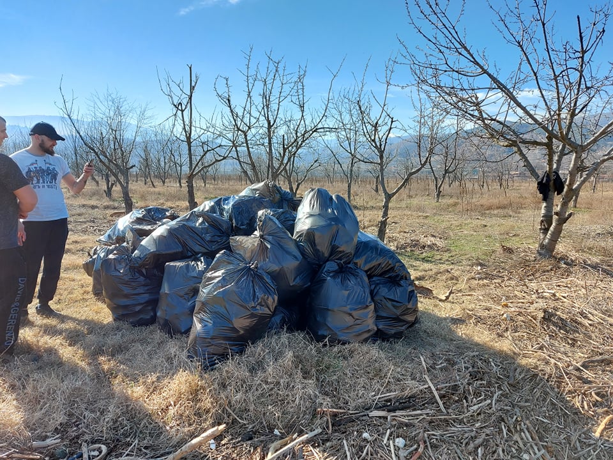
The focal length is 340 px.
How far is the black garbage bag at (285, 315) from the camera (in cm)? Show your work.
Edge pixels: (269, 322), (304, 322)
Real span: about 26.9 cm
Span in pixels = 304 - 269 = 35 px
Depth = focal length * real span / span in pixels = 340 * 26.9 / 35 = 261.3 cm
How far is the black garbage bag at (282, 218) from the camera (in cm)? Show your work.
Edge pixels: (257, 215), (295, 223)
Real span: about 36.7 cm
Span in pixels = sqrt((295 - 257)^2 + (223 - 215)^2) = 39 px
Depth = focal length * real span / span in pixels = 340 * 36.7 / 39 = 319.9 cm
